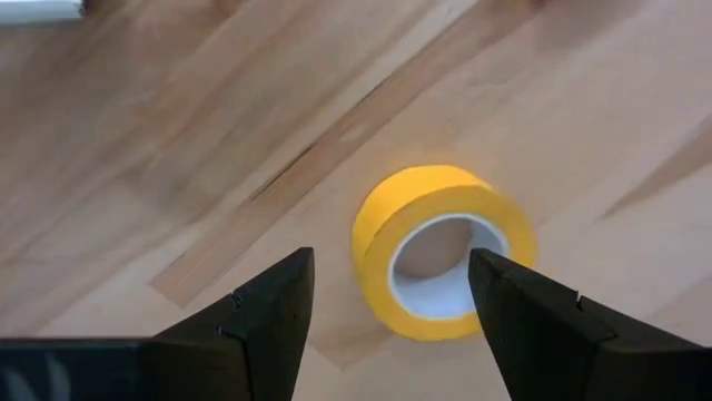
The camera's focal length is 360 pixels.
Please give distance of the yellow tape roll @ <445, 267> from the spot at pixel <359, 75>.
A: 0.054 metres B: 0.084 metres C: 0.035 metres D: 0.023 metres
B: 0.084 metres
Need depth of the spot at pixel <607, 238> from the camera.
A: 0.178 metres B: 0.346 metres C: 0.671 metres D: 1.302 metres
A: 0.178 metres
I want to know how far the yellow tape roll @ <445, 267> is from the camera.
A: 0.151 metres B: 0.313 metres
A: 0.151 metres
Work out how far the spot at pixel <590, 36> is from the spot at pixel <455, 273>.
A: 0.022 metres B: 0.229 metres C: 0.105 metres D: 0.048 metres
C: 0.105 metres
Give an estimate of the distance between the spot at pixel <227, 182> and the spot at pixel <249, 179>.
0.008 metres
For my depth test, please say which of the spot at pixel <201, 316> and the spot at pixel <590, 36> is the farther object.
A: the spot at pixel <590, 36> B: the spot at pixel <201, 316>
A: the spot at pixel <590, 36>
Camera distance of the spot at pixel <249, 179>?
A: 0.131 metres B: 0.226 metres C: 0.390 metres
A: 0.131 metres
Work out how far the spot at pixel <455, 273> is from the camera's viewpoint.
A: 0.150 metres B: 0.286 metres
A: 0.150 metres
